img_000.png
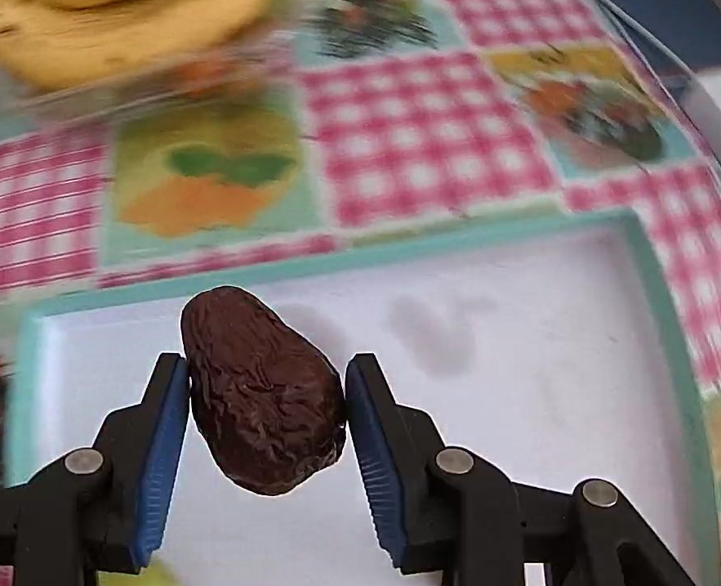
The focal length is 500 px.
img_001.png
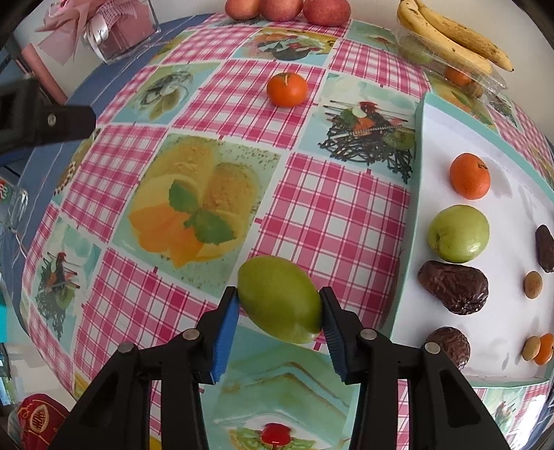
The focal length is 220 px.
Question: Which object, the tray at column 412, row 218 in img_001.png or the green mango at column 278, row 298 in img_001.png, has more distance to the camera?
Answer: the tray

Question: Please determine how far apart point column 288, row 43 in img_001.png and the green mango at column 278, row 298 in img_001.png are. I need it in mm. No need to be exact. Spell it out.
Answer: two hundred ninety-seven millimetres

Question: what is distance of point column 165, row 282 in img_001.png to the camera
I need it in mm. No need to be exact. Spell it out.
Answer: one hundred thirty-nine millimetres

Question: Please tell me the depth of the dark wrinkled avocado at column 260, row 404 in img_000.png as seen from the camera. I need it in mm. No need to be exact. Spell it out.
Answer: one hundred five millimetres

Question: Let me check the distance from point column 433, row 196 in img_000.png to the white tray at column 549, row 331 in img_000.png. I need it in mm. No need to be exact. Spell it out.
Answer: eighty-seven millimetres

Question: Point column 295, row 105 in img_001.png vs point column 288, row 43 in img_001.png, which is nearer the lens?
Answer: point column 295, row 105 in img_001.png

